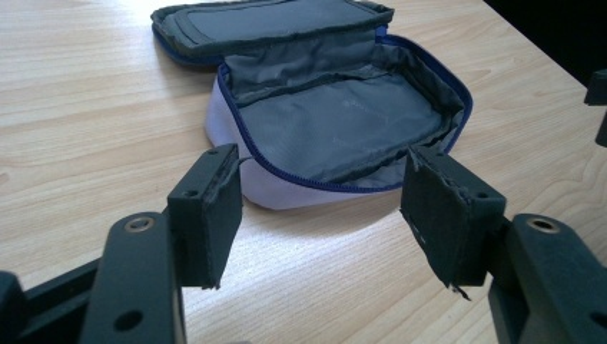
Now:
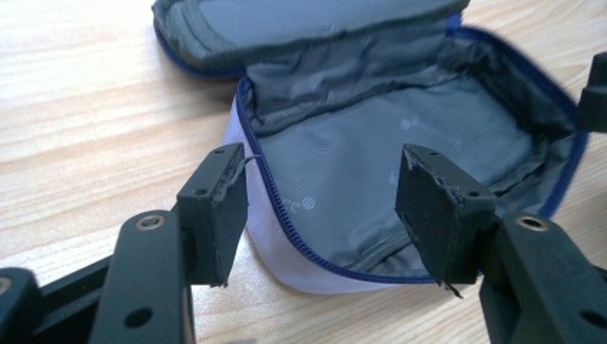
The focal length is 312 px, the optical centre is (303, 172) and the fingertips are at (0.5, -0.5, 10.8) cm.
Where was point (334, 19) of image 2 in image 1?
[290, 25]
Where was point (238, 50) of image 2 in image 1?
[218, 45]
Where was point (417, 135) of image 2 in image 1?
[355, 111]
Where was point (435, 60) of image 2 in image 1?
[370, 61]
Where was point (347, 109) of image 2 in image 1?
[302, 92]
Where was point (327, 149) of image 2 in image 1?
[286, 118]
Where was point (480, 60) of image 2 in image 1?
[402, 61]
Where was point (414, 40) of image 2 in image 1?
[352, 44]
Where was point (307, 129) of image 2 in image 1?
[271, 104]
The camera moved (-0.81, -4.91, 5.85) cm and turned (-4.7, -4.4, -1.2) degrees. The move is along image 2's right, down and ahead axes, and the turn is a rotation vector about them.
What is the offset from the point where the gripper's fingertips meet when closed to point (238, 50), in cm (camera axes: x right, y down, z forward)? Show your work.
Match in image 1: (218, 45)
Lens distortion: small
With the camera's turn undone = (218, 45) rotated by (4.7, 4.4, 1.2) degrees = (244, 15)
Parallax in y = 15 - 50 = -35 px
Pixels from centre = 15 - 172 = -157 px
Depth = (focal length · move down - pixels from centre · move ahead) / parallax = (312 · (-4.91) - (-157) · 5.85) / (-35) = (-1531.92 - (-918.45)) / (-35) = -613.47 / (-35) = 17.5 cm
Right of the camera = (x - centre x) · depth / focal length = (238 - 303) · 17.5 / 312 = -3.6 cm
Down from the camera = (y - centre y) · depth / focal length = (50 - 172) · 17.5 / 312 = -6.8 cm
Offset = (right, down, depth) - fingertips = (-3.6, -6.8, 17.5) - (0.5, -0.5, 10.8) = (-4.1, -6.3, 6.7) cm
Between the fingers? no
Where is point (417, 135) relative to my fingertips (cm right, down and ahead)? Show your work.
Match in image 1: (355, 111)
Lens distortion: small
With the camera's turn undone = (355, 111) rotated by (4.7, 4.4, 1.2) degrees = (383, 84)
Parallax in y = 84 - 135 = -51 px
Pixels from centre = 84 - 172 = -88 px
Depth = (focal length · move down - pixels from centre · move ahead) / parallax = (312 · (-4.91) - (-88) · 5.85) / (-51) = (-1531.92 - (-514.8)) / (-51) = -1017.12 / (-51) = 19.9 cm
Right of the camera = (x - centre x) · depth / focal length = (417 - 303) · 19.9 / 312 = 7.3 cm
Down from the camera = (y - centre y) · depth / focal length = (135 - 172) · 19.9 / 312 = -2.4 cm
Offset = (right, down, depth) - fingertips = (7.3, -2.4, 19.9) - (0.5, -0.5, 10.8) = (6.8, -1.9, 9.1) cm
Between the fingers? no
